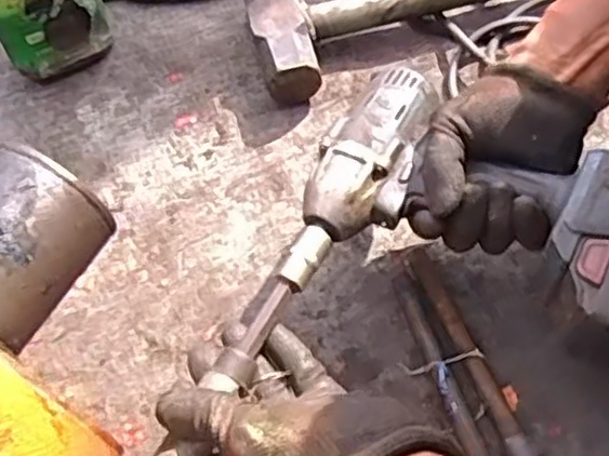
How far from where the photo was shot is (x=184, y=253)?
591 millimetres

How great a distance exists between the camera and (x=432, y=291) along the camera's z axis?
21.34 inches

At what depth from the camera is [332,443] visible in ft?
1.188

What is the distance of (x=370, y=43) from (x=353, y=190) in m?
0.243

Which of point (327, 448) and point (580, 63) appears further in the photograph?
point (580, 63)

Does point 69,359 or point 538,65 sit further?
point 69,359

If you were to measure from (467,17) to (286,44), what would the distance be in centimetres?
18.7

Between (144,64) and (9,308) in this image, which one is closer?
(9,308)

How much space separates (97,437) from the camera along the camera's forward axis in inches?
12.53

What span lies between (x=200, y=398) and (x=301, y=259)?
108 millimetres

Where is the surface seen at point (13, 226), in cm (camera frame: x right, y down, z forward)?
(-13.3, -0.2, 35.0)

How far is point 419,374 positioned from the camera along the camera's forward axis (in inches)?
20.78

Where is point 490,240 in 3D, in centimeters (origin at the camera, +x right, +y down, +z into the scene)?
(12.4, 0.7, 49.3)

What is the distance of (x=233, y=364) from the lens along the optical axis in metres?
0.449

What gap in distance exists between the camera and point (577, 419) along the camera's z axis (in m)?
0.505

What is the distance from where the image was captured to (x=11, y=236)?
1.146 ft

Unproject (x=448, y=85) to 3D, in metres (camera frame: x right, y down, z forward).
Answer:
(0.129, -0.127, 0.648)

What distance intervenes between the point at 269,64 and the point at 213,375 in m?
0.282

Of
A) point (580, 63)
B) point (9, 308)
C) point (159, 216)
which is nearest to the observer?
point (9, 308)

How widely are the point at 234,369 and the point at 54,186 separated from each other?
0.154m

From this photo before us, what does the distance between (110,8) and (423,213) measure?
1.367 feet

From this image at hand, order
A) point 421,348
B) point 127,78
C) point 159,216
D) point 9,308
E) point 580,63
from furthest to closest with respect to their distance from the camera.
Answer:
point 127,78, point 159,216, point 421,348, point 580,63, point 9,308

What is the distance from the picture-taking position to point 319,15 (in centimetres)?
64.4
